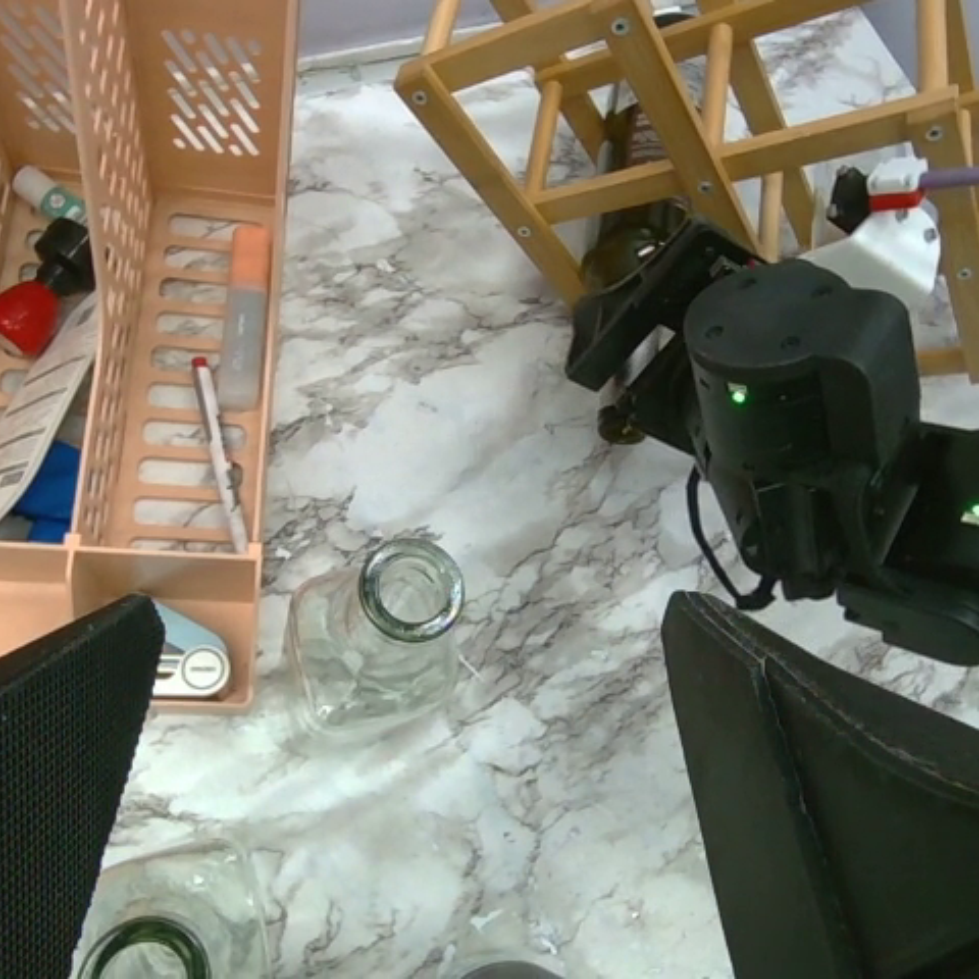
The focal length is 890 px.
Query: which way from the light-wood lattice wine rack located at (561, 49) is the gripper in the image, left or right?
Result: left
Query: Given the location of the bottle located at (376, 612), what camera-frame translation (left/right, up/down, forward/back) would bring the light-wood lattice wine rack located at (561, 49) to it? (Unit: inches) Count right and down and forward as positive.
Result: [-2.7, +9.1, -6.1]
